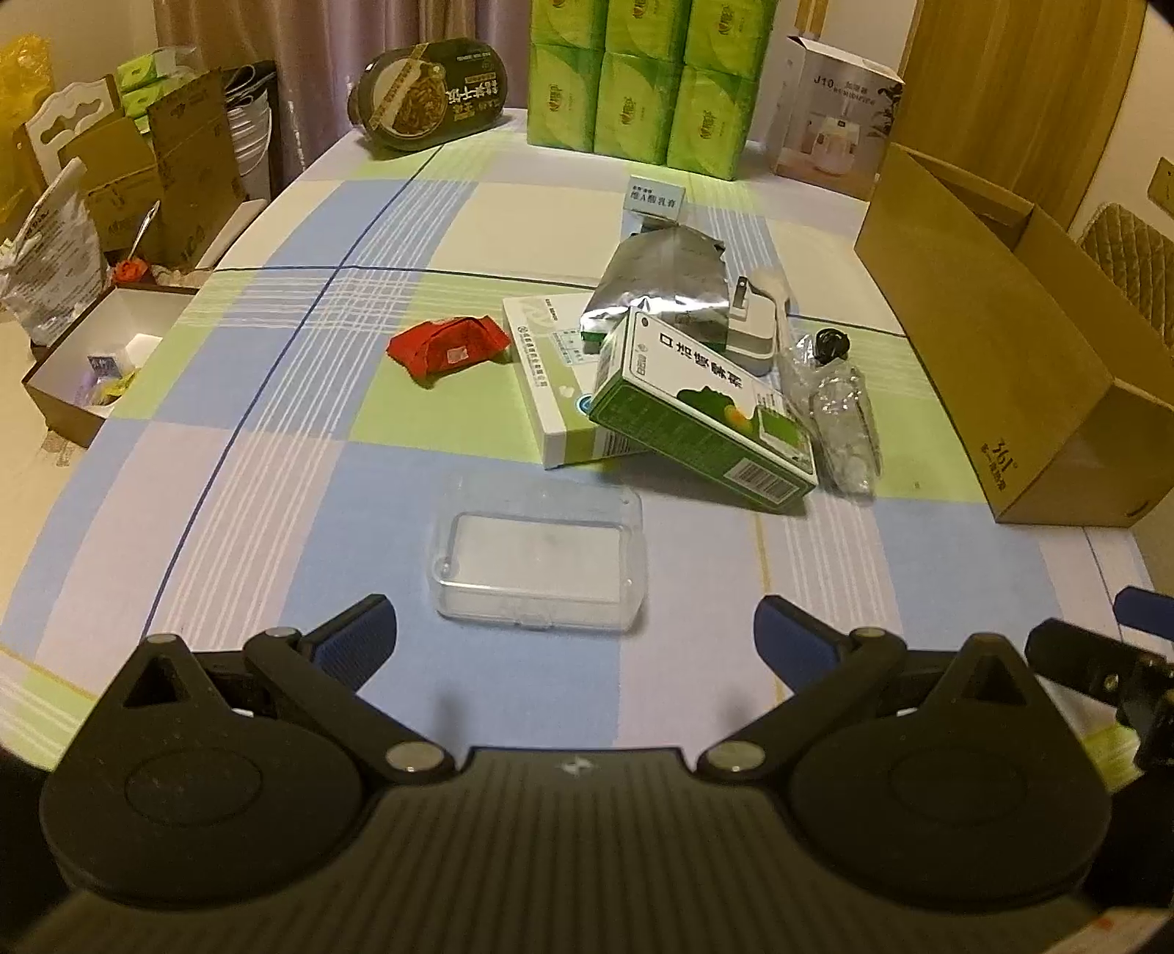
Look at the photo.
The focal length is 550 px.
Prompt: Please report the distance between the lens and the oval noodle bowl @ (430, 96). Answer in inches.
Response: ~19.7 in

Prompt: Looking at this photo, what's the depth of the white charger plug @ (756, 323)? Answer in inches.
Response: ~13.2 in

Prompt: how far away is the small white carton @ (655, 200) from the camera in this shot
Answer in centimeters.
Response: ~33.1 cm

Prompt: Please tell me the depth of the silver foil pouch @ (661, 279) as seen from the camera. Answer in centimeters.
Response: ~30.0 cm

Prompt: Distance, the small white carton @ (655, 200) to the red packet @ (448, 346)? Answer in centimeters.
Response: ~16.7 cm

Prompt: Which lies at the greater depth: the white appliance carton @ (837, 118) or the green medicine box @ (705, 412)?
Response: the white appliance carton

